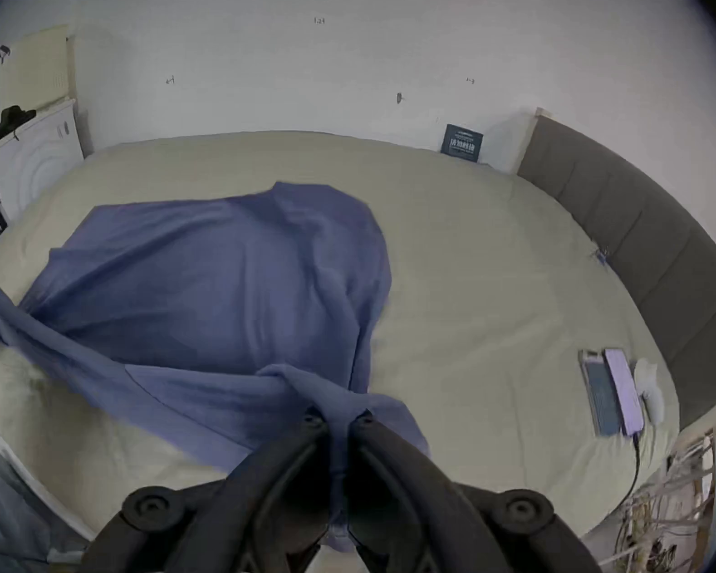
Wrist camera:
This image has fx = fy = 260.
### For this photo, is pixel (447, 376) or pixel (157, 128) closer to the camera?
pixel (447, 376)

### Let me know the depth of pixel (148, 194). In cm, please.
42.5 centimetres

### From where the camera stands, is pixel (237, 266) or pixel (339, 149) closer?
pixel (237, 266)

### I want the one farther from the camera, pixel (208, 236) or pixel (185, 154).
pixel (185, 154)

